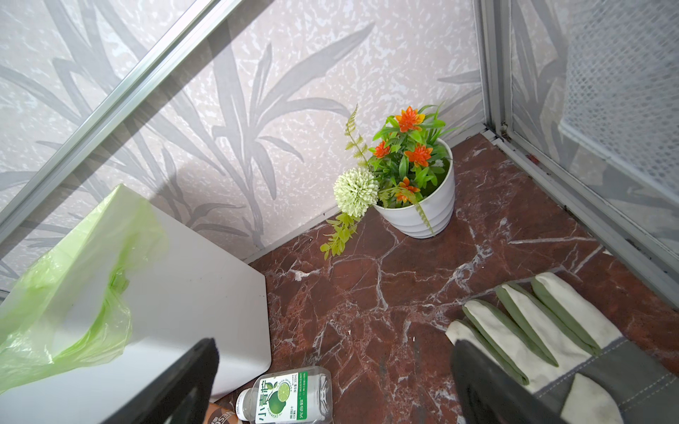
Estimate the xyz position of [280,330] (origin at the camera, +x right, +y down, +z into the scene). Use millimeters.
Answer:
(-96, 212, 463)

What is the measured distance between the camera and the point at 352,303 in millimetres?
415

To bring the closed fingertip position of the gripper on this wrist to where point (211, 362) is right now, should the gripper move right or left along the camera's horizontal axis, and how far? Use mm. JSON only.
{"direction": "left", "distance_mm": 44}

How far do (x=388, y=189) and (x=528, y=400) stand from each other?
10.21 inches

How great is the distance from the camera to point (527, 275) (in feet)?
0.999

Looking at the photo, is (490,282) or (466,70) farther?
(466,70)

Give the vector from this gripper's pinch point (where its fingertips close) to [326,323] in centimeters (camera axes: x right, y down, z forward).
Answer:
(-0.7, 13.0, 32.7)

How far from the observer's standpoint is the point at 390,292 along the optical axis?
0.388 m

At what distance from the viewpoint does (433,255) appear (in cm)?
38.2

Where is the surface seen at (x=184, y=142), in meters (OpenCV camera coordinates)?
(-0.267, -0.122, 0.439)

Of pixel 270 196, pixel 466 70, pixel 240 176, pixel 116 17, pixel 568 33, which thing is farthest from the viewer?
pixel 270 196

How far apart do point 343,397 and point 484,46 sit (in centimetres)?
54.6

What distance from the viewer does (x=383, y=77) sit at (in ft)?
1.347

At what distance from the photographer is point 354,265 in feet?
1.476

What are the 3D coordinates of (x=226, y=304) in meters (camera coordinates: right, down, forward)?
(-0.179, 0.146, 0.410)

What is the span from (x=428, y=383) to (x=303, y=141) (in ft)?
1.359

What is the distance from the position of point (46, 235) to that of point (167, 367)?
483 millimetres

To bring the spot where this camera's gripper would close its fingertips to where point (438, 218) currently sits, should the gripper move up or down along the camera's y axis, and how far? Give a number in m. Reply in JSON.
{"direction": "up", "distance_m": 0.043}

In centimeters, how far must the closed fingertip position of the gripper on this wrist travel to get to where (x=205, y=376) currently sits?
4.5

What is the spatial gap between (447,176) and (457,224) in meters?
0.116

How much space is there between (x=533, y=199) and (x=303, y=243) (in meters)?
0.422

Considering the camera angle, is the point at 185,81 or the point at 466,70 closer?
the point at 185,81

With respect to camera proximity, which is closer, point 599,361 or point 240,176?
point 599,361

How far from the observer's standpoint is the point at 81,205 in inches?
19.40

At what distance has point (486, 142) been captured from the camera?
434mm

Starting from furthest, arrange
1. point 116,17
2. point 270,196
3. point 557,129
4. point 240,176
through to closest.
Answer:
point 270,196, point 240,176, point 557,129, point 116,17

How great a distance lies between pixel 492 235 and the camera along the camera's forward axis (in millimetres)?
349
